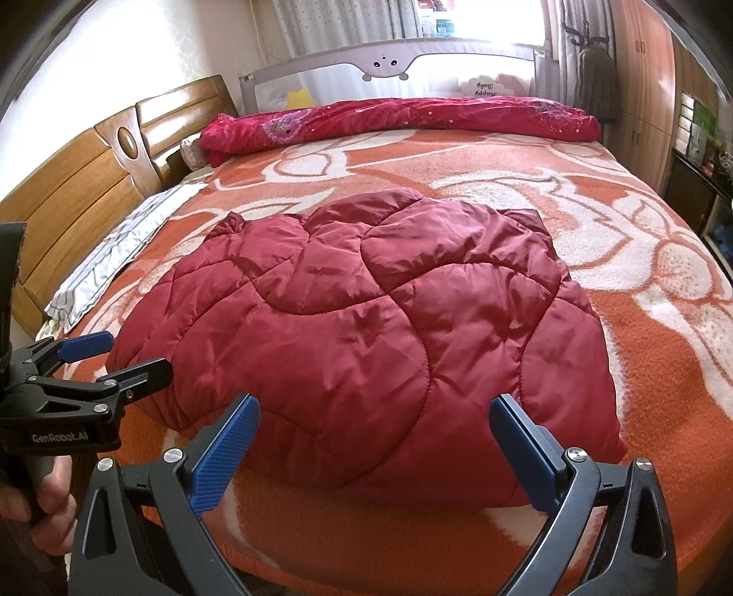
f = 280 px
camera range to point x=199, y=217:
64.8 centimetres.
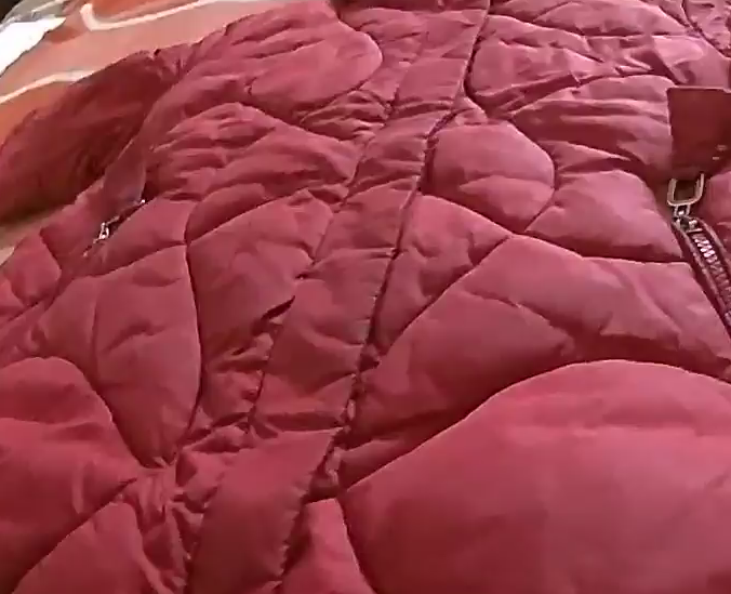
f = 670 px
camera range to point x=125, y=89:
46.3 centimetres.
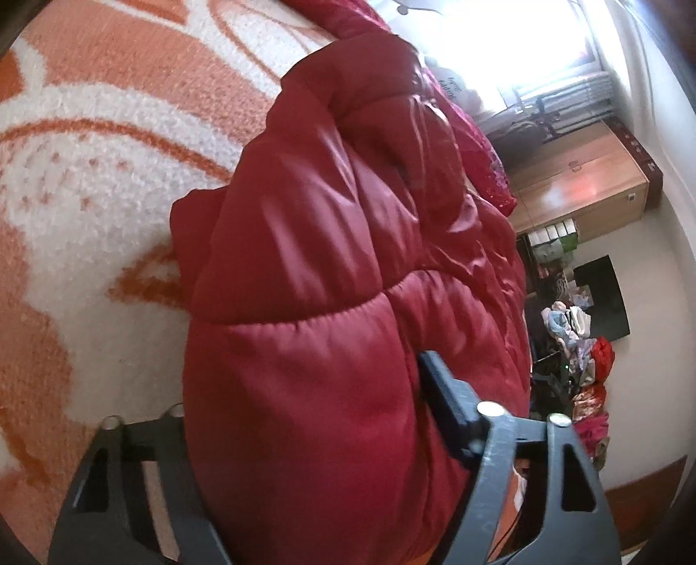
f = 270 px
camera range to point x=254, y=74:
19.7 centimetres.
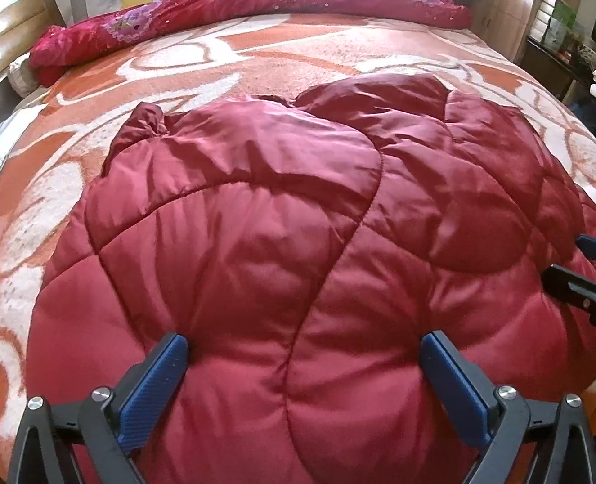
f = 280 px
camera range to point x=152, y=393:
7.2 centimetres.
